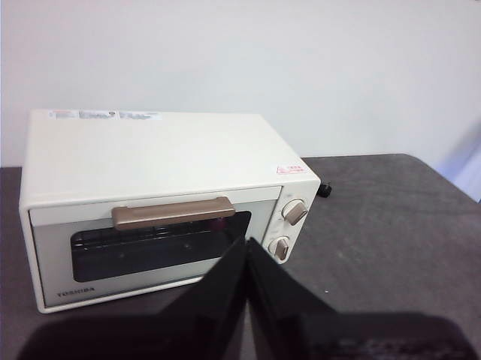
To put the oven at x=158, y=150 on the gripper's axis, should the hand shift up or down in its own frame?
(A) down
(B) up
A
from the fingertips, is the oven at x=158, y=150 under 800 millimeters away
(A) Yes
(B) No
A
